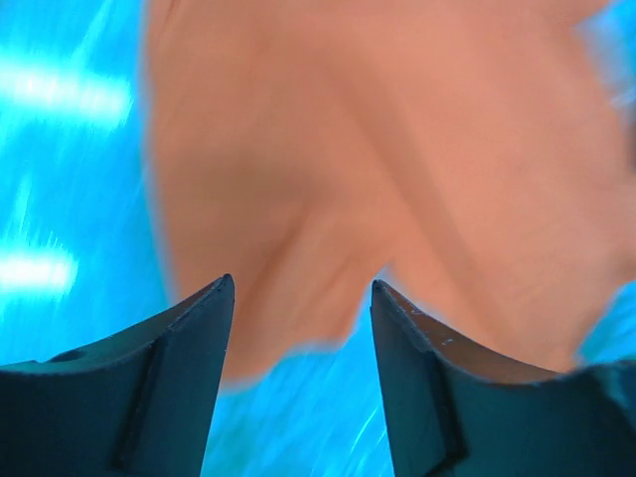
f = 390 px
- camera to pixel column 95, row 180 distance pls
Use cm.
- About 22.0 cm
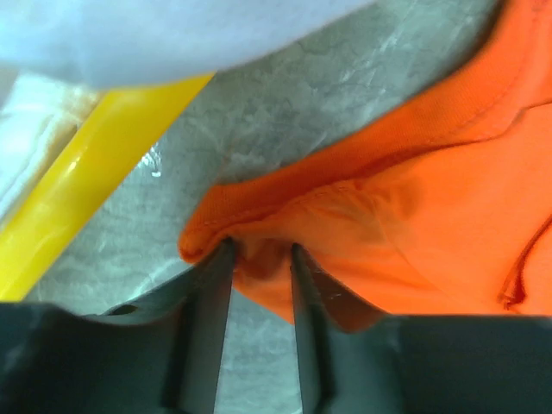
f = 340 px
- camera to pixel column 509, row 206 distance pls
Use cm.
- About 16.7 cm
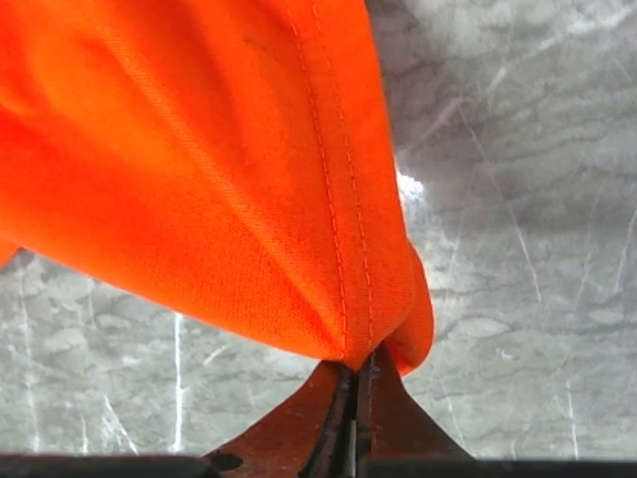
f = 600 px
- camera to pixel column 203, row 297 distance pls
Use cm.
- About 15.9 cm
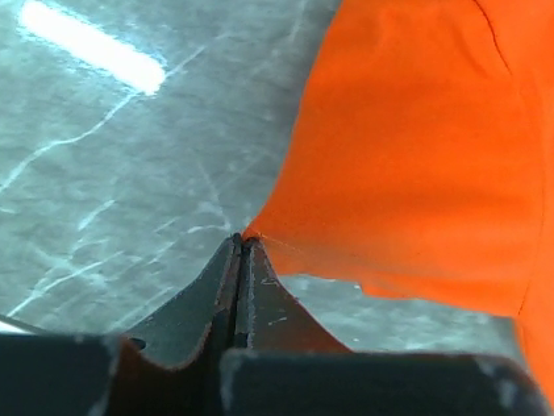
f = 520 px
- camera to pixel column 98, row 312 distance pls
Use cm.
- About 31.7 cm
